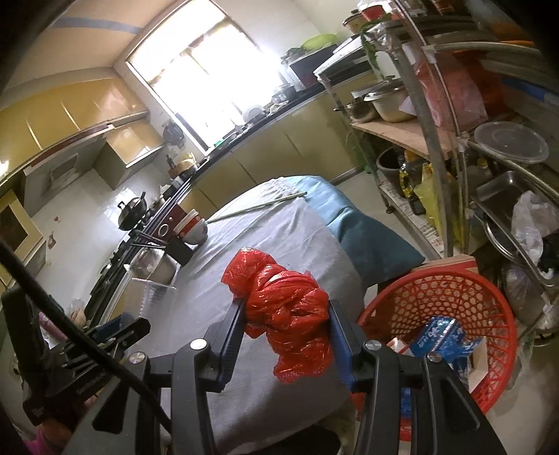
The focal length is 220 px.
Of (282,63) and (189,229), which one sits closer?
(189,229)

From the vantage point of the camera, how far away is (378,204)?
1.262m

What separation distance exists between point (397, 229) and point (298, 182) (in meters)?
0.711

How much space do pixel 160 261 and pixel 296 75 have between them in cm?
160.6

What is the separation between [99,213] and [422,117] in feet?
6.613

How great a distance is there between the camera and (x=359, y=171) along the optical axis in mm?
1628

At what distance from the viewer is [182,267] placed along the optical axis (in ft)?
2.443

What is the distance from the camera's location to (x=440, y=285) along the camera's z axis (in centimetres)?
26.2

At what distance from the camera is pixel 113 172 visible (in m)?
1.340

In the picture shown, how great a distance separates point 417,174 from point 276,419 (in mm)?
805

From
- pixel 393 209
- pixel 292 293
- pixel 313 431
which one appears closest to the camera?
pixel 292 293

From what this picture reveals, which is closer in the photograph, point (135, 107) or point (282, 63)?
point (282, 63)

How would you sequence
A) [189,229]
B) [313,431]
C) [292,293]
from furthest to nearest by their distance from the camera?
[189,229] → [313,431] → [292,293]

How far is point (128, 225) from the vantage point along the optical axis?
126.2cm

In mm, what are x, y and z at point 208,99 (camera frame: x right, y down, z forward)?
(-766, -1517, 1735)

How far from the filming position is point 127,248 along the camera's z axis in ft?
3.676

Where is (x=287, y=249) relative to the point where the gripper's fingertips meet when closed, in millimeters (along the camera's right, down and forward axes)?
(7, -32, 293)

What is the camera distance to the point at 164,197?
1720mm

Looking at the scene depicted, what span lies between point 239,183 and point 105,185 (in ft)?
4.160

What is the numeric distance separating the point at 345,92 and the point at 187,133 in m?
1.621

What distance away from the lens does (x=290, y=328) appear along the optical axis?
0.102 m

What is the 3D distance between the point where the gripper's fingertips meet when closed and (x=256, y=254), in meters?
0.036

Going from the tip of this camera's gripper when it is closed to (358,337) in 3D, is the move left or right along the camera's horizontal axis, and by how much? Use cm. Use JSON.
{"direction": "right", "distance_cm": 3.1}

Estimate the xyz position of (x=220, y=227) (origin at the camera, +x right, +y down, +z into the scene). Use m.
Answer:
(-0.226, -0.072, 0.763)

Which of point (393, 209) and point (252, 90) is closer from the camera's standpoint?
point (393, 209)

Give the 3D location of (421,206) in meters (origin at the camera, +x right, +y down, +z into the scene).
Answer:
(0.553, -0.162, 0.717)

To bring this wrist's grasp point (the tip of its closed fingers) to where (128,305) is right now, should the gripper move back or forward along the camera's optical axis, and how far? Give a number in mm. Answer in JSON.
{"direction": "forward", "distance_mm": 64}
